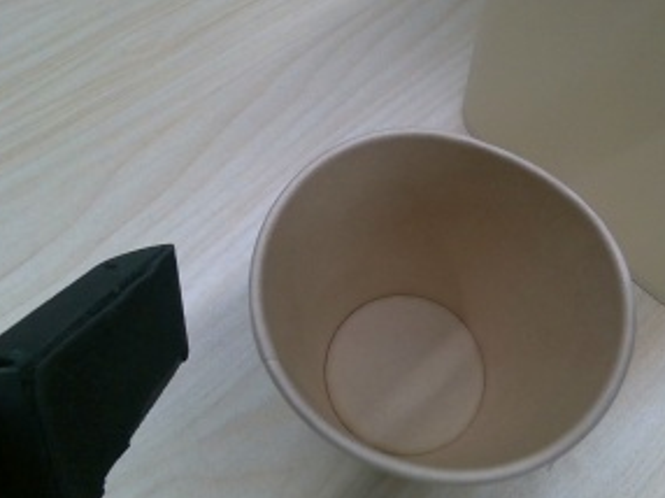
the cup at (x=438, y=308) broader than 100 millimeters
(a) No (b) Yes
(a)
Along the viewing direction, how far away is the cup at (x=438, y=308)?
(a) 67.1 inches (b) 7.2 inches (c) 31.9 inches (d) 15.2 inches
(b)
